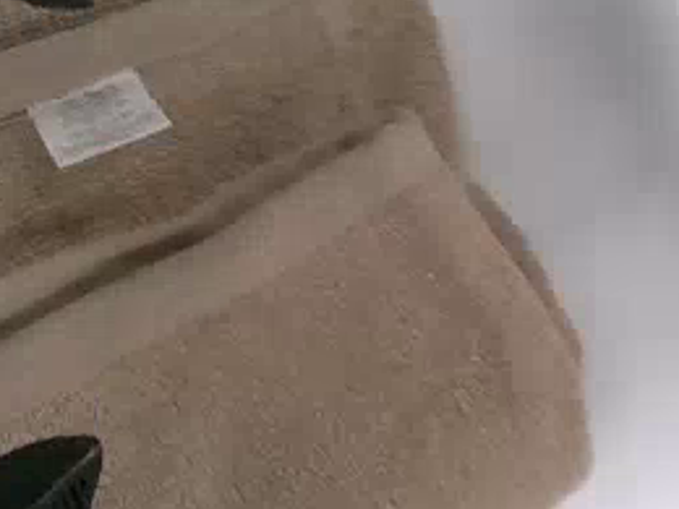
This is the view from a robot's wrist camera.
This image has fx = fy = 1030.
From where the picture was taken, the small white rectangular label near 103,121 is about 10.7 inches away.
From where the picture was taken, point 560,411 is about 10.8 inches away.
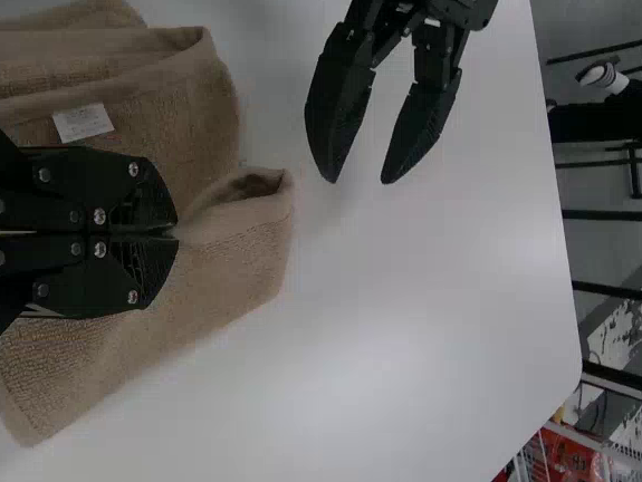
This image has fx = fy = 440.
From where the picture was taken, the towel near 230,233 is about 11.6 inches away.
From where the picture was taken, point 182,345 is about 12.6 inches away.
